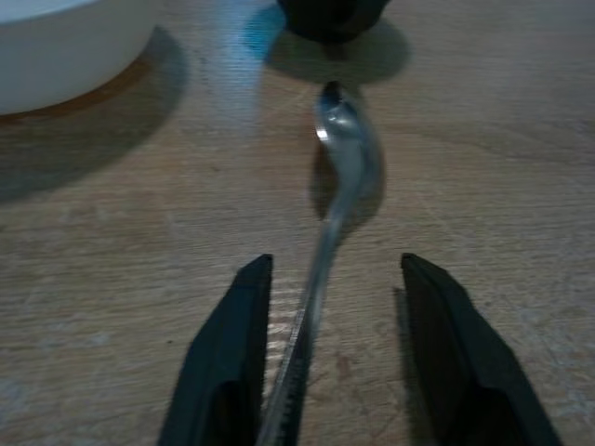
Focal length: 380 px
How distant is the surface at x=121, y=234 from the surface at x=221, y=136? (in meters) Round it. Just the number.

0.05

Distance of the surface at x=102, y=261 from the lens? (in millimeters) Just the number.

108

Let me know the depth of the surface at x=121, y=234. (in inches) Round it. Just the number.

4

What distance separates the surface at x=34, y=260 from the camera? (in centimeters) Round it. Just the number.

11

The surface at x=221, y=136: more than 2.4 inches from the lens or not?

Yep

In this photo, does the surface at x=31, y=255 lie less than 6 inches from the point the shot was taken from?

Yep

